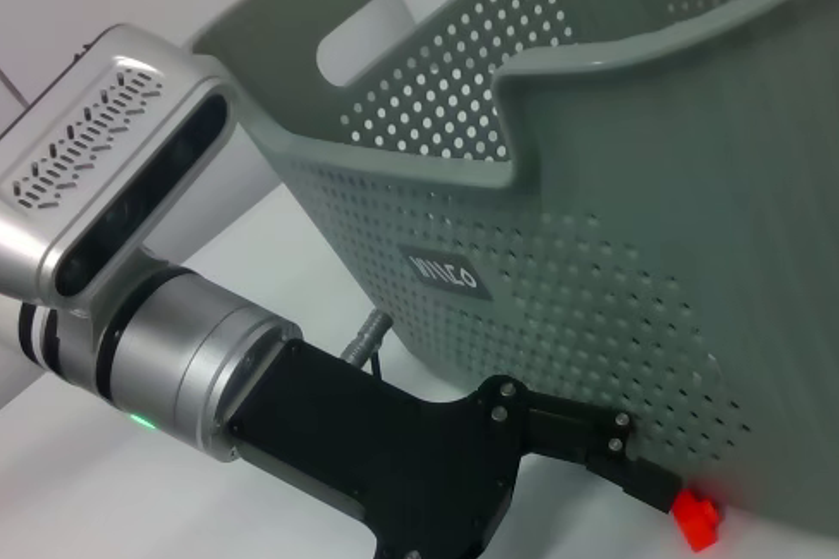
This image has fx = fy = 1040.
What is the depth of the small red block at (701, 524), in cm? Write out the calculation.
True span ≈ 2.2 cm
Opposite edges: (683, 489), (712, 546)
Span in pixels = sqrt((712 - 683)^2 + (546 - 489)^2) = 64 px
Depth = focal length * true span / span in pixels = 1040 * 2.2 / 64 = 35.8 cm
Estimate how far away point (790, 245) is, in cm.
25.7
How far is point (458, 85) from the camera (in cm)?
57.1
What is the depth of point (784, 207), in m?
0.249
